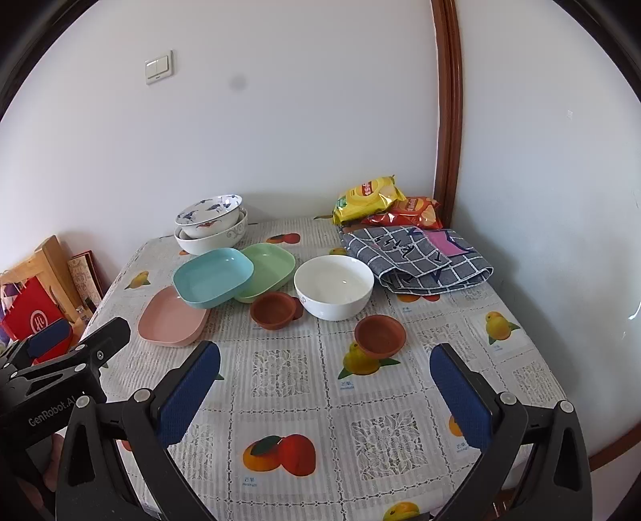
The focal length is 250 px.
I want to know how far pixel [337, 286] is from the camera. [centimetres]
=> Maybe 41.5 centimetres.
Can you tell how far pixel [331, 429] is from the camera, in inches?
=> I'd say 9.7 inches.
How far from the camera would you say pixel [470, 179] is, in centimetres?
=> Somewhere near 58.3 centimetres.
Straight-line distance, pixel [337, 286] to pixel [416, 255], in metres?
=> Looks like 0.179 metres.
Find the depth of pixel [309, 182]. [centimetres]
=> Looks like 66.0 centimetres.
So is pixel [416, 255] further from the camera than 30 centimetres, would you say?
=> yes
